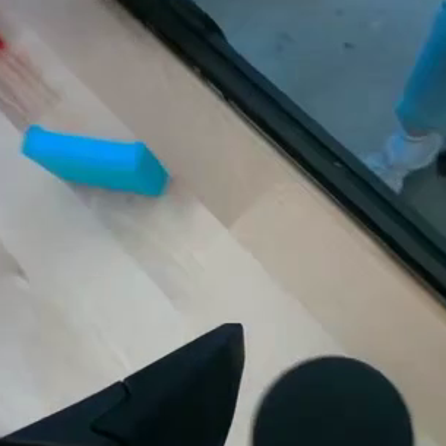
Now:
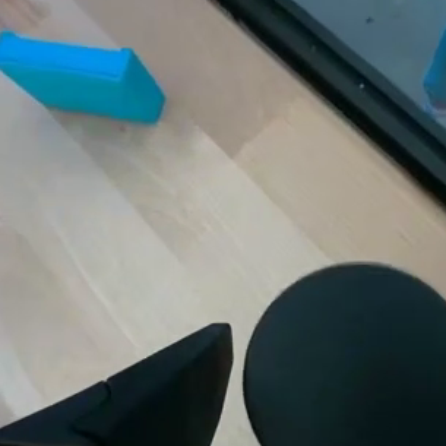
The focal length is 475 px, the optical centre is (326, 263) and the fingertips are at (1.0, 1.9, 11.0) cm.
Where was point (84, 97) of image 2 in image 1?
[100, 178]
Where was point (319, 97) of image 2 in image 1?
[301, 171]
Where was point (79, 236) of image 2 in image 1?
[96, 296]
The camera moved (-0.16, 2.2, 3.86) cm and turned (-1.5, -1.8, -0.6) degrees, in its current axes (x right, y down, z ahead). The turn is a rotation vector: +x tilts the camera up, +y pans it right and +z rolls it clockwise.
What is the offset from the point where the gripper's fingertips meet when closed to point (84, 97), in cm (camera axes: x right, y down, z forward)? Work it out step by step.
Same point in image 1: (100, 178)
Lens distortion: small
With the camera's turn undone = (100, 178) rotated by (1.5, 1.8, 0.6) degrees = (118, 164)
Parallax in y = 164 - 97 = 67 px
Pixels from centre = 164 - 263 = -99 px
Depth = (focal length · move down - pixels from centre · move ahead) / parallax = (475 · 2.2 - (-99) · 3.86) / 67 = (1045 - (-382.14)) / 67 = 1427.14 / 67 = 21.3 cm
Right of the camera = (x - centre x) · depth / focal length = (84 - 326) · 21.3 / 475 = -10.9 cm
Down from the camera = (y - centre y) · depth / focal length = (97 - 263) · 21.3 / 475 = -7.4 cm
Offset = (right, down, depth) - fingertips = (-10.9, -7.4, 21.3) - (1.0, 1.9, 11.0) = (-11.9, -9.3, 10.3) cm
Between the fingers? no
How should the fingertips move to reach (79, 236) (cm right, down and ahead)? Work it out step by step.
Same point in image 1: (96, 296)
Lens distortion: small
With the camera's turn undone = (96, 296) rotated by (1.5, 1.8, 0.6) degrees = (114, 281)
Parallax in y = 281 - 236 = 45 px
Pixels from centre = 281 - 263 = 18 px
Depth = (focal length · move down - pixels from centre · move ahead) / parallax = (475 · 2.2 - 18 · 3.86) / 45 = (1045 - 69.48) / 45 = 975.52 / 45 = 21.7 cm
Right of the camera = (x - centre x) · depth / focal length = (79 - 326) · 21.7 / 475 = -11.3 cm
Down from the camera = (y - centre y) · depth / focal length = (236 - 263) · 21.7 / 475 = -1.2 cm
Offset = (right, down, depth) - fingertips = (-11.3, -1.2, 21.7) - (1.0, 1.9, 11.0) = (-12.3, -3.1, 10.7) cm
Between the fingers? no
